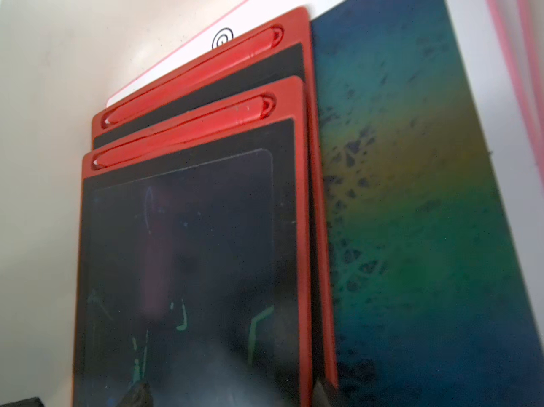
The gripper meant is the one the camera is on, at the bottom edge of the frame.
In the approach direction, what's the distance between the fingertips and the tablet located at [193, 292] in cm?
4.1 cm or so.

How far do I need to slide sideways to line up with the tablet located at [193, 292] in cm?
1.9 cm to the left, approximately.

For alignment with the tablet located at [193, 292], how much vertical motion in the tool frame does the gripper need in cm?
Jog 1.3 cm up.

